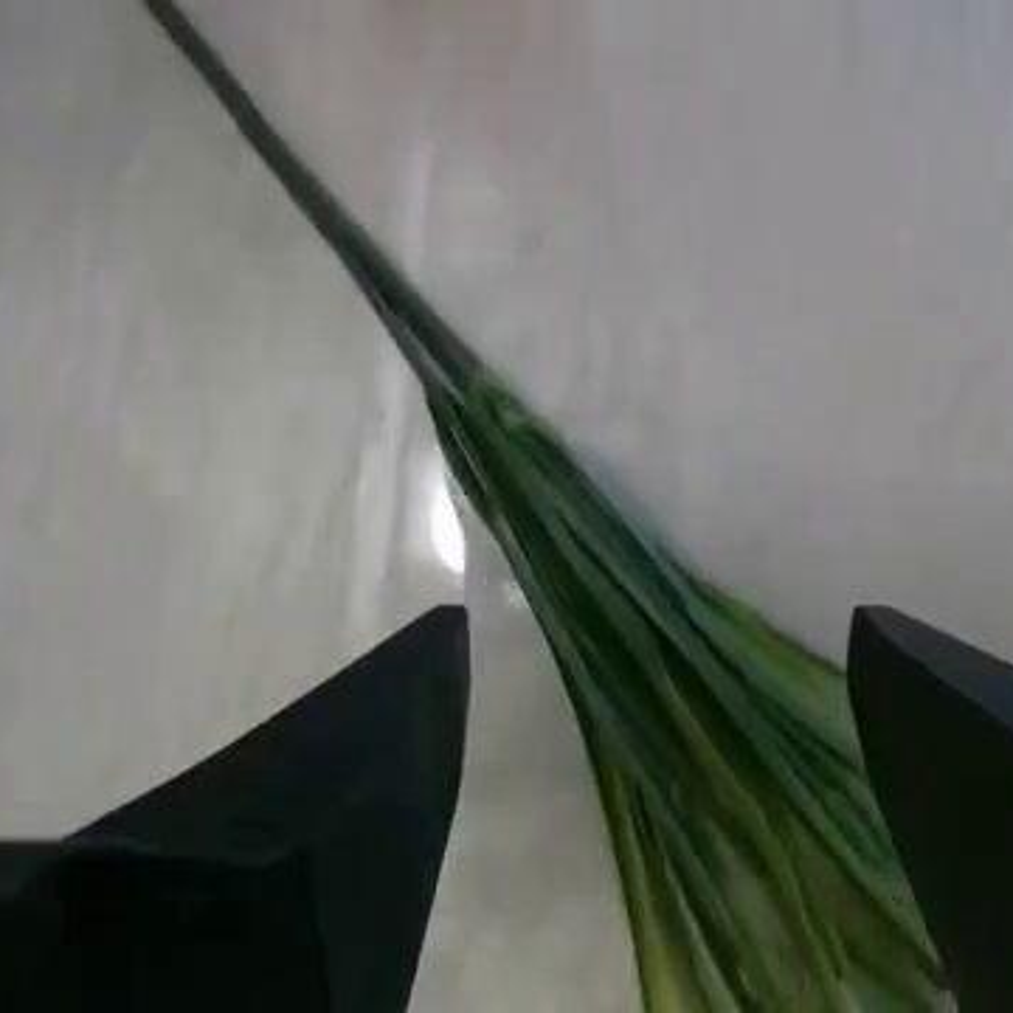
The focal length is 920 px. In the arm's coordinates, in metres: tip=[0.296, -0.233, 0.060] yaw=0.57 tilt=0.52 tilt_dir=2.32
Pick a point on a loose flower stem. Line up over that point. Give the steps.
Loose flower stem: at (628, 662)
Spot straight below the gripper: (684, 649)
Error right in the picture ≈ -0.010 m
Error up in the picture ≈ -0.002 m
Picture right, in the arm's axes = (cos(yaw), sin(yaw)) = (cos(0.57), sin(0.57)) = (0.842, 0.540)
Picture up, in the arm's axes = (-sin(yaw), cos(yaw)) = (-0.540, 0.842)
Move = error right × picture right + error up × picture up = -0.010 × (0.842, 0.540) + (-0.002) × (-0.540, 0.842) = (-0.007, -0.007) m
Goal = tip + move = (0.296, -0.233) + (-0.007, -0.007) = (0.289, -0.240) m
Distance to move = √((-0.007)² + (-0.007)²) = 0.010 m
Lined up before moving (within 0.02 m)? 0.010 < 0.02, so yes
